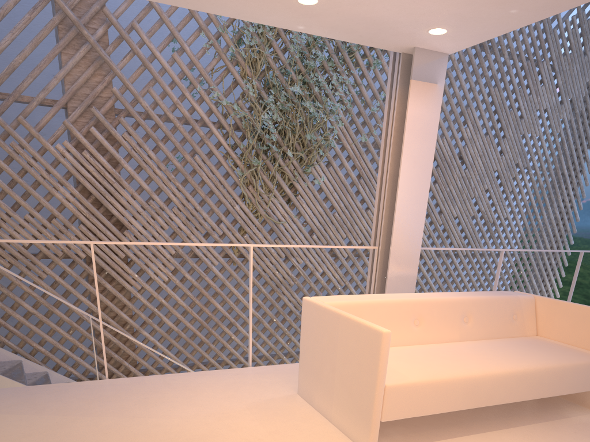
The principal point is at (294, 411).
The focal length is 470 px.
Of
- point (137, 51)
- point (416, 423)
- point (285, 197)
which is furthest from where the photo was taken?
point (285, 197)

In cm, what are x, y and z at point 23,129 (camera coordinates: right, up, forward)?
(-209, 218, 365)

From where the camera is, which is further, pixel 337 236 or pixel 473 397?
pixel 337 236

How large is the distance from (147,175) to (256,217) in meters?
1.49

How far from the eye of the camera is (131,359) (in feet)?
10.5

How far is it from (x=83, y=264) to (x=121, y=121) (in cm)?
81

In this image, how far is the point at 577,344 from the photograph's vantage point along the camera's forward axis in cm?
173

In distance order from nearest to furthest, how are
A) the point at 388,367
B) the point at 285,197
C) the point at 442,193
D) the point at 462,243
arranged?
the point at 388,367 → the point at 285,197 → the point at 442,193 → the point at 462,243

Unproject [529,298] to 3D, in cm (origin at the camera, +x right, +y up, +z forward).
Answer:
(92, 44, 185)

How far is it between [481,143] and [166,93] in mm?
2619

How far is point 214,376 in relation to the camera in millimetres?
1860

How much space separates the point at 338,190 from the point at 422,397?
2649mm

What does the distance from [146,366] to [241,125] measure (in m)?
1.65

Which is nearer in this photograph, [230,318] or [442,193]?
[230,318]

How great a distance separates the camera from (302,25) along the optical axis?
1530mm

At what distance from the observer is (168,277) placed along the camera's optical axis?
121 inches

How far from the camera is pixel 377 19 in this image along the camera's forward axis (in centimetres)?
146

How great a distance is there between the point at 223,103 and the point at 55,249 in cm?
131

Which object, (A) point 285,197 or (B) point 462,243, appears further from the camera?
(B) point 462,243

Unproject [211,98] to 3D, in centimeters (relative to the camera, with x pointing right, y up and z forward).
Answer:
(-49, 185, 280)

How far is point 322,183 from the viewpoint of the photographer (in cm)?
336

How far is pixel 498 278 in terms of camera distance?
2350mm

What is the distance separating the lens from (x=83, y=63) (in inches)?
99.8
